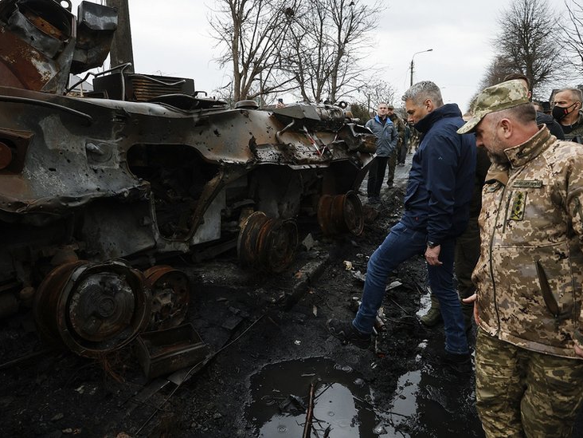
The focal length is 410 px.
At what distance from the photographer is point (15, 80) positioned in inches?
132

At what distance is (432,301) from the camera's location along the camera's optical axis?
13.9 feet

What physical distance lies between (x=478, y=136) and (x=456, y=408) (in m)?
2.02

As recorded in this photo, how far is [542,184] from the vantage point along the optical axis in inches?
68.4

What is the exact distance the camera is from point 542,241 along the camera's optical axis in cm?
174

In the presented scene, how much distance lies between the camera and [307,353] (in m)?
3.67

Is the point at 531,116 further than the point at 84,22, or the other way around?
the point at 84,22

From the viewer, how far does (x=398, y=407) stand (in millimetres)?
3005

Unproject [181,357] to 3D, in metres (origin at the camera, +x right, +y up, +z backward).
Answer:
(-0.85, -1.06, -3.12)

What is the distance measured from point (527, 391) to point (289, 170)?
4.12 m

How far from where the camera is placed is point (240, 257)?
4546mm

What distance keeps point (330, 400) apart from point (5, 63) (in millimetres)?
3745

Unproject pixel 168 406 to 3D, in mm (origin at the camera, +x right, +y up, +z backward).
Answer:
(-838, -1272, -2762)

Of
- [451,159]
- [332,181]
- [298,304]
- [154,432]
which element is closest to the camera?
[154,432]

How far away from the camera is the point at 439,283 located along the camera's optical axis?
3407 millimetres

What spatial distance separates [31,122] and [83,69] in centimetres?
167

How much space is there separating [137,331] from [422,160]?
2.54 metres

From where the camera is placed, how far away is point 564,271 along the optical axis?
171 cm

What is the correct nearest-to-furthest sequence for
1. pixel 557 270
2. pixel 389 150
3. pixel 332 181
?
pixel 557 270, pixel 332 181, pixel 389 150

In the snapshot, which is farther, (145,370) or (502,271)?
(145,370)

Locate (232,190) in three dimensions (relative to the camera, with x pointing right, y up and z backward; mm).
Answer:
(-730, 352, -4993)

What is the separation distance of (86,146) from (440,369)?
134 inches
